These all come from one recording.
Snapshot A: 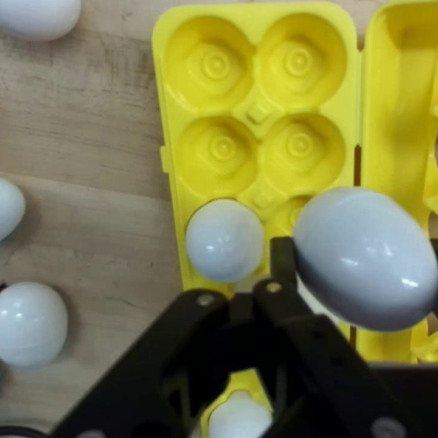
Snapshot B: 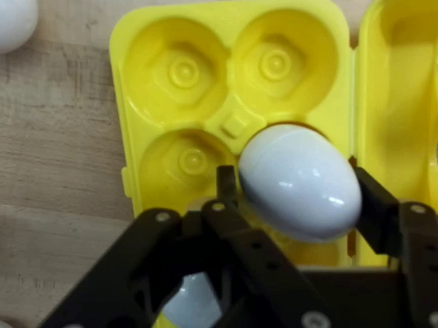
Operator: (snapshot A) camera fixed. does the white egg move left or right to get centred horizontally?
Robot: Left
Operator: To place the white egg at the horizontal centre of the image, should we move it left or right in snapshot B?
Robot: Left
